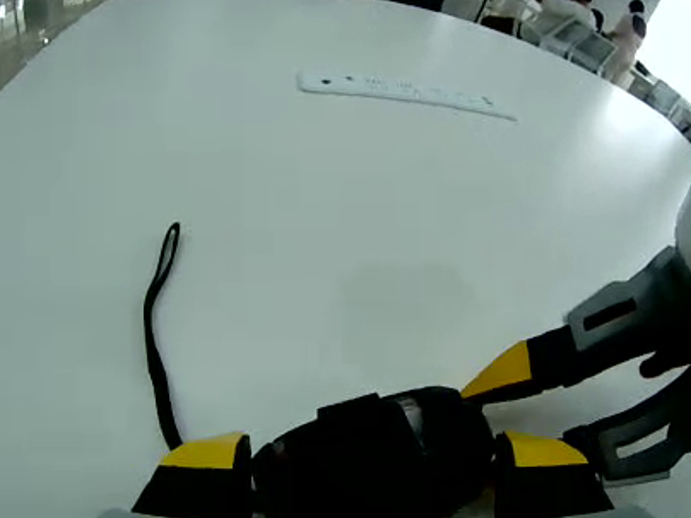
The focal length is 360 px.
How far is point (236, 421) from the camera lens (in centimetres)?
16.0

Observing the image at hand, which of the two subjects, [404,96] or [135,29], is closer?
[404,96]

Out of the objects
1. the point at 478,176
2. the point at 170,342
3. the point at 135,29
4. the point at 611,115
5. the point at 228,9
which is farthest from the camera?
the point at 611,115

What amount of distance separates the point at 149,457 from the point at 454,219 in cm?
26.0

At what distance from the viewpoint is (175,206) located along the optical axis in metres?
0.233

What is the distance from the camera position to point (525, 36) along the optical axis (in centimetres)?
218.0

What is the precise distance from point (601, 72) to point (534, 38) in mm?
918

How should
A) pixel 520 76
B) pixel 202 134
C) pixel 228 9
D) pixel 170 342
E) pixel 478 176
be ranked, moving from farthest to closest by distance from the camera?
pixel 520 76 → pixel 228 9 → pixel 478 176 → pixel 202 134 → pixel 170 342

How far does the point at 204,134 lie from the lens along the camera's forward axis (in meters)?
0.285

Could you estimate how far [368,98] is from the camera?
14.65 inches

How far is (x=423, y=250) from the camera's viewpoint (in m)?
0.248

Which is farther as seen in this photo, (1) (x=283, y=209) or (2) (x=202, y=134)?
(2) (x=202, y=134)

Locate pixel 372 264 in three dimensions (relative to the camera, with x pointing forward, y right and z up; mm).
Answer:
(233, 17, -3)

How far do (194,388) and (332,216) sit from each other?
146 mm

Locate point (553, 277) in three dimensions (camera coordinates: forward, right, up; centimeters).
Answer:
(25.7, 16.7, -1.5)

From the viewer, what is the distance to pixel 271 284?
0.691ft

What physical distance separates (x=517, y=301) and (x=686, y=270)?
0.139m

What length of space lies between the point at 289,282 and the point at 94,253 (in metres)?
0.136

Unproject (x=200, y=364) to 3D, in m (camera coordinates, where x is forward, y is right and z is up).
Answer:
(0.173, -0.077, -0.055)

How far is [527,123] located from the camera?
43.2 cm

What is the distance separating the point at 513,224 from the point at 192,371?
26.8cm

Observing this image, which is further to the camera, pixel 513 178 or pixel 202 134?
pixel 513 178

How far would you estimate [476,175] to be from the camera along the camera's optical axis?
1.049ft
